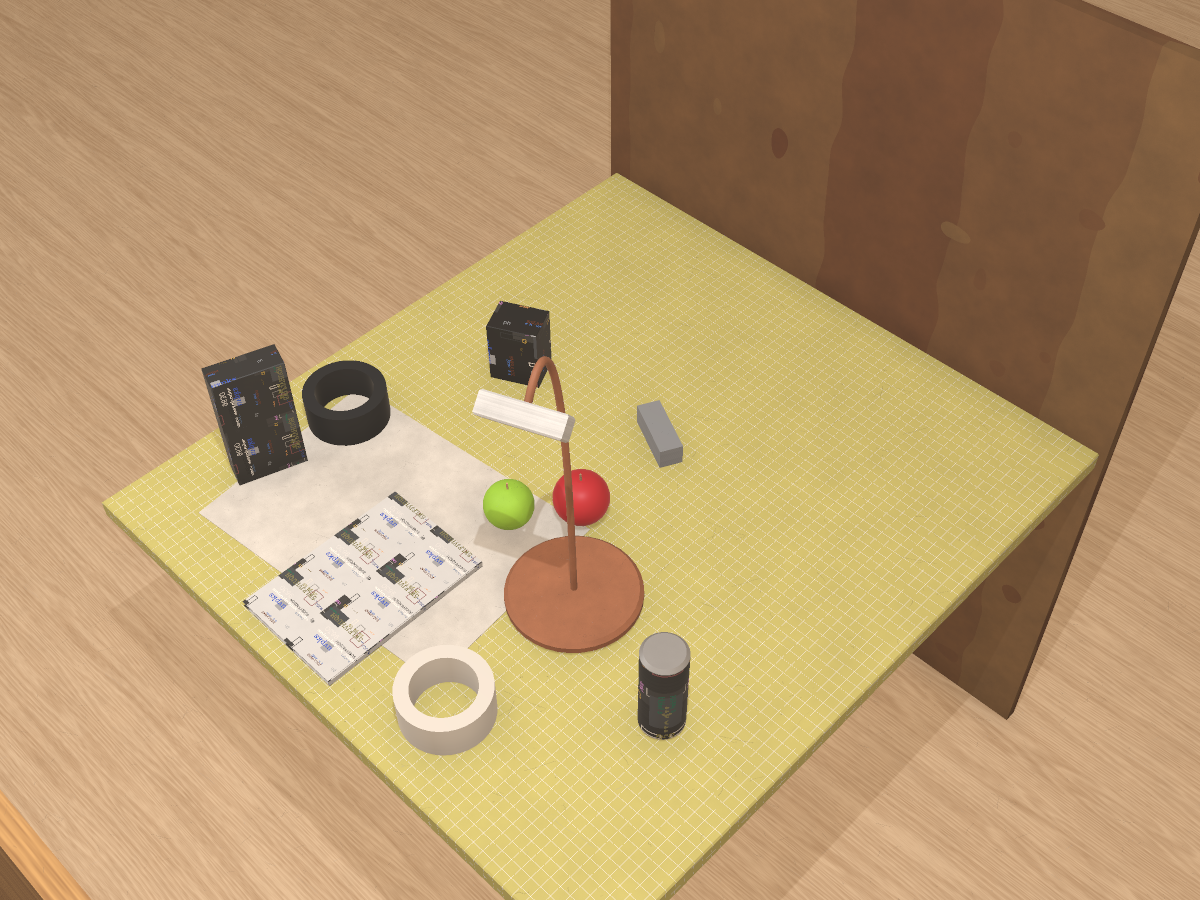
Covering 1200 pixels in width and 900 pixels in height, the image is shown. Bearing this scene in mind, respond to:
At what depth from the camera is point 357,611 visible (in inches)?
65.16

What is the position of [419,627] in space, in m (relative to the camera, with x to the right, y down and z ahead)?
(-0.208, 0.205, 1.650)

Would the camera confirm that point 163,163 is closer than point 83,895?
No

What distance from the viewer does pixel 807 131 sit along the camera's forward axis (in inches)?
73.94

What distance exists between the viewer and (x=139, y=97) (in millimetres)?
3464

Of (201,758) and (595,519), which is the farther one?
(201,758)

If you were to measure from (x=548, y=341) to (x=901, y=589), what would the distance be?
568mm

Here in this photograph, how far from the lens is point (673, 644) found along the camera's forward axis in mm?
1472

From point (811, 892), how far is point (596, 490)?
0.775 metres

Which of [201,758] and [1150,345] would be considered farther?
[201,758]

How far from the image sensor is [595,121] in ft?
11.094

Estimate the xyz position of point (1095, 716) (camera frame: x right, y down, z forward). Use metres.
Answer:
(0.791, 0.426, 2.285)

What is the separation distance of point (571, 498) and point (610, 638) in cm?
18.8

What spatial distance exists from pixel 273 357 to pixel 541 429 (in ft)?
1.734

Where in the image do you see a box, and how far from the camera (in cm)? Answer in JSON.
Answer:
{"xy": [255, 413], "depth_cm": 172.7}

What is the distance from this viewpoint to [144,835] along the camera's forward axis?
216.0 cm

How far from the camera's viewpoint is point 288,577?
5.541 ft

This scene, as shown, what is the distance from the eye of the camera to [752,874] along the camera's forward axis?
2.110 m
